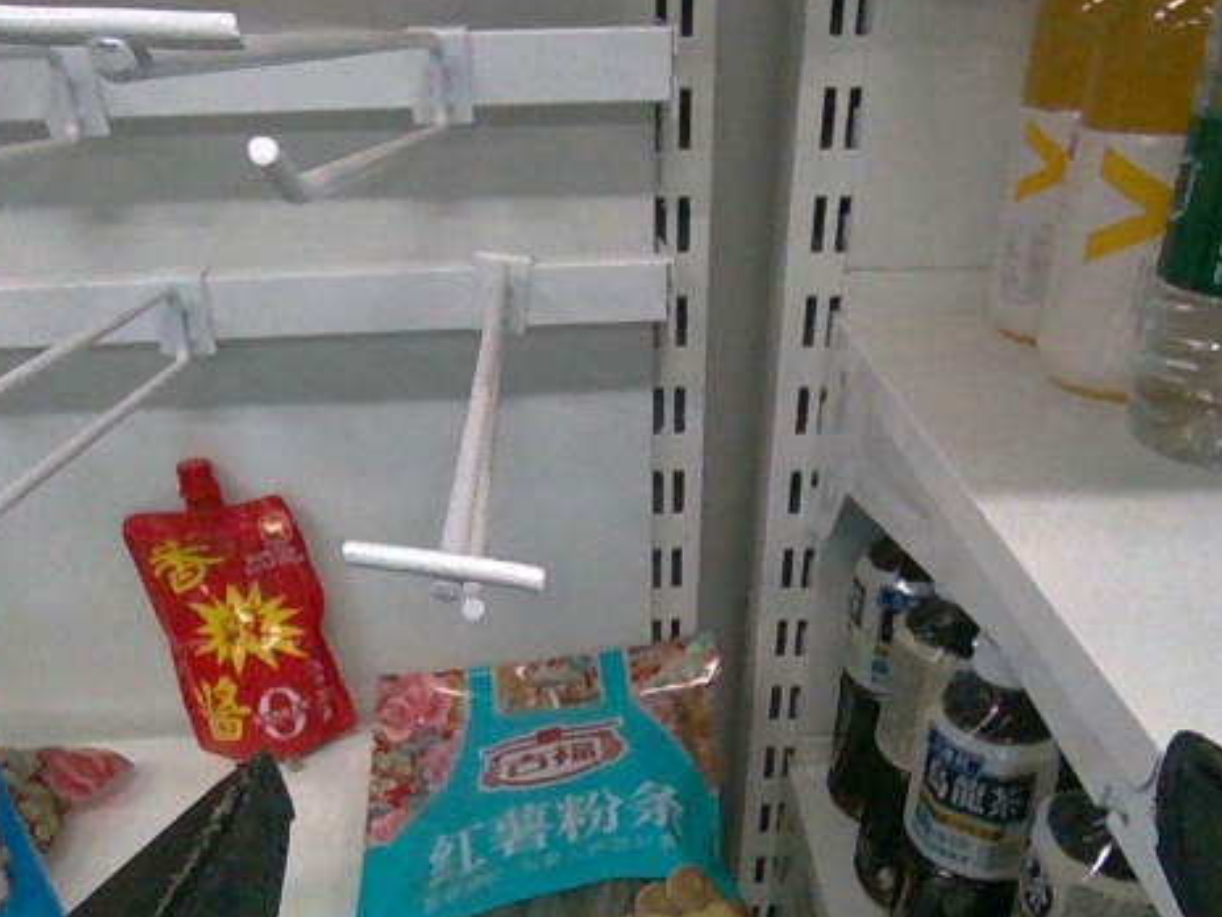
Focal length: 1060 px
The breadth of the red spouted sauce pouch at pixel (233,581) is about 3.5 inches.
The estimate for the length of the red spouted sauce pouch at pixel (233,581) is 7.0 inches.
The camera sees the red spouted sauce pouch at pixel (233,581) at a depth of 22.6 inches.
